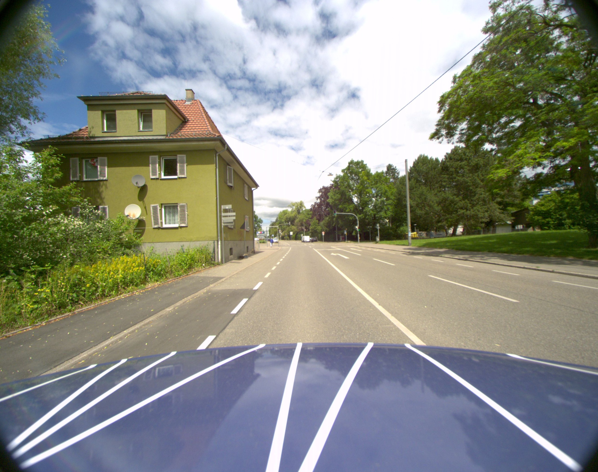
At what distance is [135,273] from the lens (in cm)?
655

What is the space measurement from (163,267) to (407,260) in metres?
12.8

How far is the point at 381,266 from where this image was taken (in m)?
10.6

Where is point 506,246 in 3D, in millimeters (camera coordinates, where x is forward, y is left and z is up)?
(15744, -15436, -619)

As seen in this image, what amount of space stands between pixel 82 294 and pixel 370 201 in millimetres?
45414

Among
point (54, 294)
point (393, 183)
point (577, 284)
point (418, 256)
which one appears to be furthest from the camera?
point (393, 183)

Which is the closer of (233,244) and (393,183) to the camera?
(233,244)

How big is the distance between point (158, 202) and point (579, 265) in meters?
20.1

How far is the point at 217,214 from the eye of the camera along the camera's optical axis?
462 inches

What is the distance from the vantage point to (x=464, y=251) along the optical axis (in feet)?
53.0

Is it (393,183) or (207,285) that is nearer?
(207,285)

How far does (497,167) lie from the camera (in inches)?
473

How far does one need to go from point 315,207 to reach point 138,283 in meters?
68.0

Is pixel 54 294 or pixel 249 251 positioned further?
pixel 249 251

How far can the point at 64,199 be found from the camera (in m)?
5.37

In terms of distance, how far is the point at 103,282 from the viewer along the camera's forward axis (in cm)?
546

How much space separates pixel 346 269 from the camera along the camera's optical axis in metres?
10.1

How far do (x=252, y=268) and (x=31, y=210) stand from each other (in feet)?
26.0

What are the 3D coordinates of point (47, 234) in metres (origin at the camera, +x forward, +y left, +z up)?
(4.87, 5.87, 0.08)

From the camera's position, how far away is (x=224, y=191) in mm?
13126

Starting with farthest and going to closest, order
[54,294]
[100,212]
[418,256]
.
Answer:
[418,256] > [100,212] > [54,294]

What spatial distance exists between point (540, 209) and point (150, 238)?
38517 millimetres

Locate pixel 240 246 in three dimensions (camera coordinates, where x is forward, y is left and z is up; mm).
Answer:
(16153, 4573, -603)
